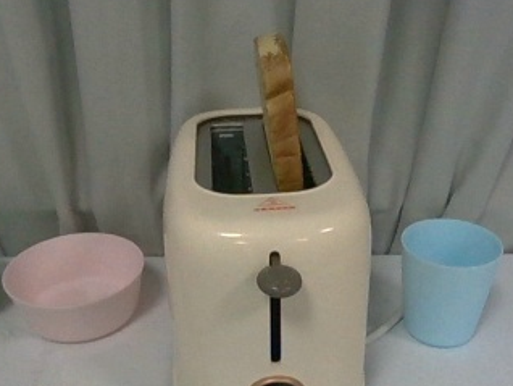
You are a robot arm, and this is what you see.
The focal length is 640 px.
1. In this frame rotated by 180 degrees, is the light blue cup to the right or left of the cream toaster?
Left.
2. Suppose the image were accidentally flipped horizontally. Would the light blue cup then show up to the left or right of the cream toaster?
Left.
